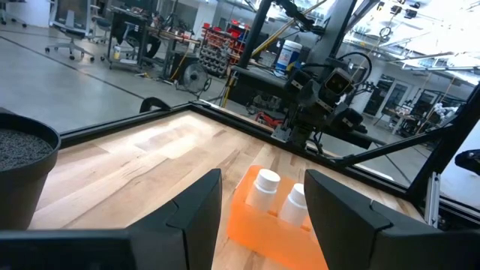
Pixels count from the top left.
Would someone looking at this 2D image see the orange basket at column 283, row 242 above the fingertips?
no

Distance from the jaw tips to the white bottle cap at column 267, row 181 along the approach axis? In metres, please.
0.243 metres

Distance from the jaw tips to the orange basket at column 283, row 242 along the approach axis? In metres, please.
0.146 metres

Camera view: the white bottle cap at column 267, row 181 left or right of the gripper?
right

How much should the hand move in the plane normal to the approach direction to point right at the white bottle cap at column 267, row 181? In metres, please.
right: 0.029 metres, down: 0.142 metres

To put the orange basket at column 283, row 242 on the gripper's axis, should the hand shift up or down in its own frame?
down

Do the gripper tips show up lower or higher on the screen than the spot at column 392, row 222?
higher

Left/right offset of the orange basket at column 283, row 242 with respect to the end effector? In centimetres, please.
right: 4.2 centimetres

